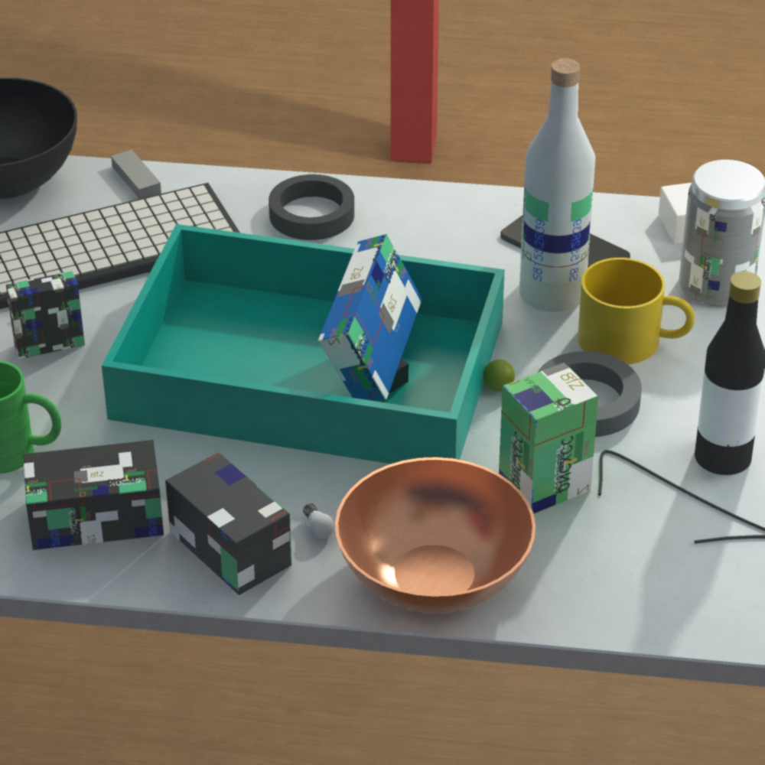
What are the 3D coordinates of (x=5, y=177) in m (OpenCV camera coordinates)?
(-0.444, -0.242, 2.570)

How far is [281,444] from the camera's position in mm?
2298

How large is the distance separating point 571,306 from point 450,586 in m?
0.469

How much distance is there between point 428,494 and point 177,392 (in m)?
0.296

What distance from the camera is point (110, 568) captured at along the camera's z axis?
216.1 cm

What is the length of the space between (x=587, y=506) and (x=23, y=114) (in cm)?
93.9

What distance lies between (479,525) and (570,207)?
0.407 m

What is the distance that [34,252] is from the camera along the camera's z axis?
2.540 metres

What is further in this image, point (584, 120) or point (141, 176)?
point (584, 120)

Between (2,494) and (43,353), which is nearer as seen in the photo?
(2,494)

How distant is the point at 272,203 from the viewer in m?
2.598

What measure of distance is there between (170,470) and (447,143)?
1.761 meters

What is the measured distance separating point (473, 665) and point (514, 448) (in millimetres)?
815

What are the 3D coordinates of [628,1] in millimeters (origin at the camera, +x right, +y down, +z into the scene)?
(485, -750, 4302)

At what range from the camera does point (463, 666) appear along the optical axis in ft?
9.675

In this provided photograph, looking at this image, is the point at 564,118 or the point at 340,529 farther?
the point at 564,118

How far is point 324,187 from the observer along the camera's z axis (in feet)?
8.655

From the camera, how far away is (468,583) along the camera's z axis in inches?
84.21

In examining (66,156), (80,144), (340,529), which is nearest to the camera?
(340,529)

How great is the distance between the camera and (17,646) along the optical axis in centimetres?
298.0

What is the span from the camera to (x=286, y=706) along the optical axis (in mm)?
2895

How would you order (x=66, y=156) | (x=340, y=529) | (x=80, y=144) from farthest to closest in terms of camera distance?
1. (x=80, y=144)
2. (x=66, y=156)
3. (x=340, y=529)

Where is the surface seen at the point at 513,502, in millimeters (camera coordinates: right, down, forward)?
(129, 119, 2151)
